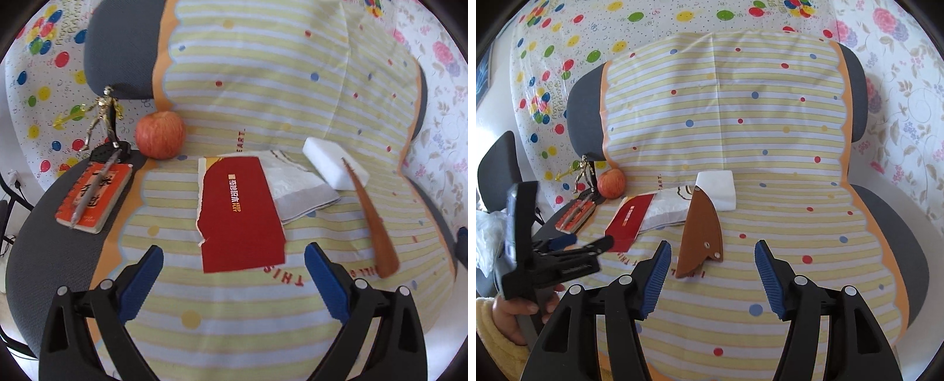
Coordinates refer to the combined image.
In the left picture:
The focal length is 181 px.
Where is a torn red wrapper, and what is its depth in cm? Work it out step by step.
Position in the image: (240, 214)
Endpoints: (197, 216), (275, 208)
Apparent size = √((275 − 197)² + (216 − 208)²) = 78 px
Real size ≈ 7.6 cm
Distance = focal length × real size / apparent size = 181 × 7.6 / 78 = 17.6 cm
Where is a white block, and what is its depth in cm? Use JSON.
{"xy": [333, 164], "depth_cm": 20.5}
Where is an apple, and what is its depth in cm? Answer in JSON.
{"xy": [160, 134], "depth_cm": 20.7}
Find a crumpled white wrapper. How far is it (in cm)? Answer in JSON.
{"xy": [301, 187], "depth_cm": 20.1}
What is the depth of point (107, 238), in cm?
14.5
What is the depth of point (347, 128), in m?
0.27
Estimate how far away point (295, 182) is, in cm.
20.6
